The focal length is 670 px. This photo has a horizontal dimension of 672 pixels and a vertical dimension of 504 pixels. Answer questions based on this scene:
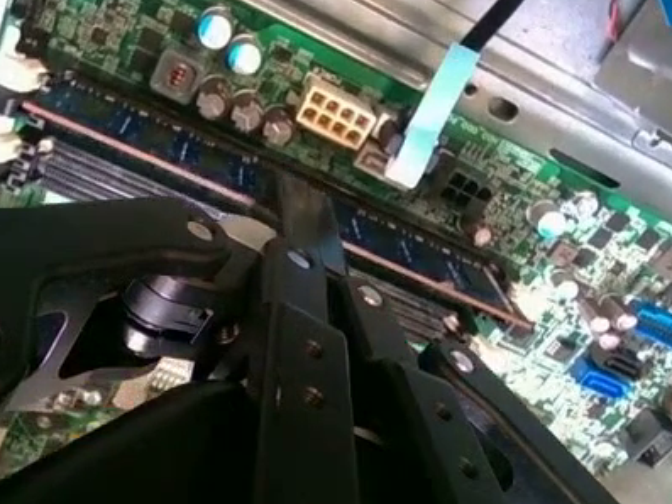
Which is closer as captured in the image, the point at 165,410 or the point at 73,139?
the point at 165,410

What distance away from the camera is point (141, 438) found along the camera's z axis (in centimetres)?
7.3

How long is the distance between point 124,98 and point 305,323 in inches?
3.64

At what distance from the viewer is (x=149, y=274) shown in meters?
0.103

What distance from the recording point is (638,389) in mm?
237

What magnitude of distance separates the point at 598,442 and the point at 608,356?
4.3 centimetres

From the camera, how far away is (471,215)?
0.191 metres

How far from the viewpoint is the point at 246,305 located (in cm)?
11.1

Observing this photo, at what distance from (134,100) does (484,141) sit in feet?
0.309

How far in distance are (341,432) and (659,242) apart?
16.3 centimetres

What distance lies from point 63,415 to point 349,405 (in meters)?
0.168

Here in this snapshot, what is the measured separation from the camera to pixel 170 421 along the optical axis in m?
0.078

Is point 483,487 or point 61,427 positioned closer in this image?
point 483,487

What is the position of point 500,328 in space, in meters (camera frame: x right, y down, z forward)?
(0.047, 0.022, 0.200)

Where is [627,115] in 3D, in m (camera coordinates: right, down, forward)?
(0.083, -0.039, 0.199)

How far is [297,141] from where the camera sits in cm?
17.7

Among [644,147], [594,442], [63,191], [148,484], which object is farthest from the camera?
[594,442]

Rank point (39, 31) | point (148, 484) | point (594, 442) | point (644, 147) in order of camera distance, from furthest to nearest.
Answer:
point (594, 442) → point (644, 147) → point (39, 31) → point (148, 484)

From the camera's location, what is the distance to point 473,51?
161 millimetres

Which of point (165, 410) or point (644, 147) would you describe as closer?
point (165, 410)

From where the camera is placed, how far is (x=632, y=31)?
0.605 feet

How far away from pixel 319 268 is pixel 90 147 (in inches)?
3.10

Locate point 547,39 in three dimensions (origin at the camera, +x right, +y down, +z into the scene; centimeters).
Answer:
(5.8, -5.9, 18.9)
